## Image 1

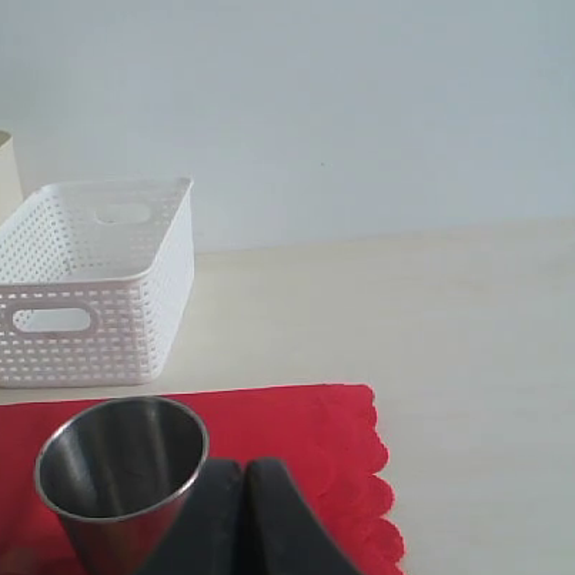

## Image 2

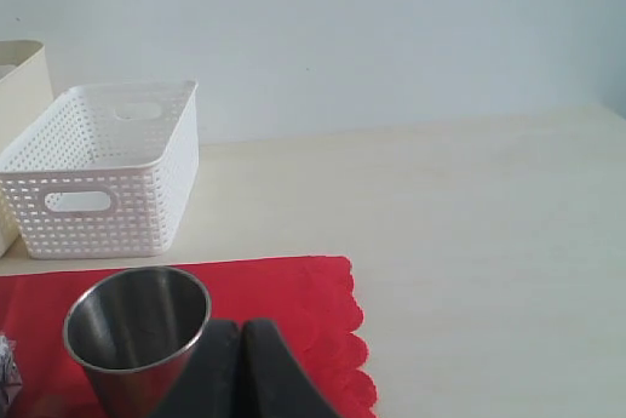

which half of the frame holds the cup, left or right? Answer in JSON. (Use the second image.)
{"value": "left"}
